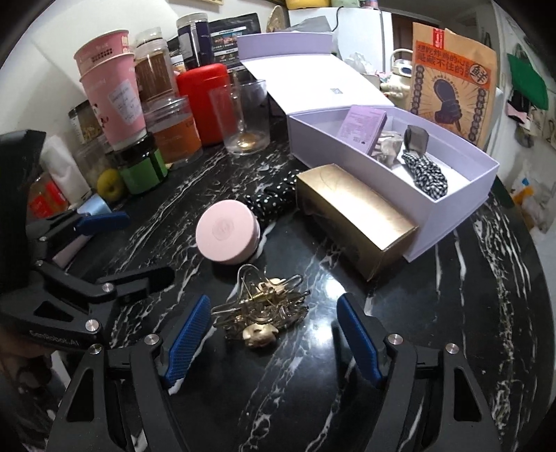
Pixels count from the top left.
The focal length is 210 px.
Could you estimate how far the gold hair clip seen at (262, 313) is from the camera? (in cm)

11.9

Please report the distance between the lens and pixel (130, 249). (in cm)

19.8

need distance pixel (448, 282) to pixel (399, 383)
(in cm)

12.8

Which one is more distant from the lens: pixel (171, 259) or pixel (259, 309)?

pixel (171, 259)

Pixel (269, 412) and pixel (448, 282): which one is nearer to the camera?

pixel (269, 412)

